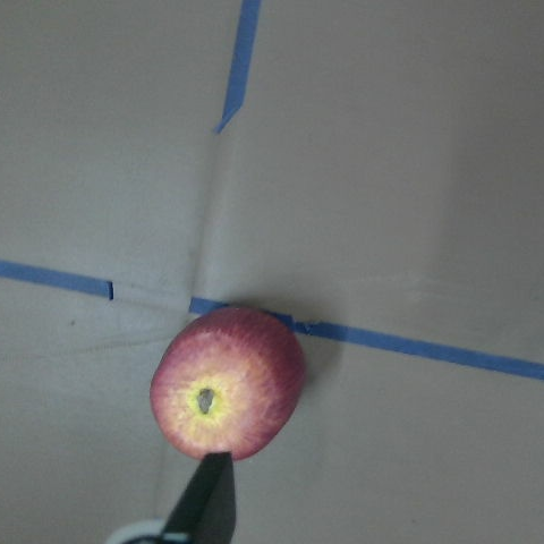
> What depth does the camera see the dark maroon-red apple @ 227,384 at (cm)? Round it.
It's roughly 25 cm from the lens.
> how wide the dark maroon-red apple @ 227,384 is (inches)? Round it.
Best guess: 3 in.
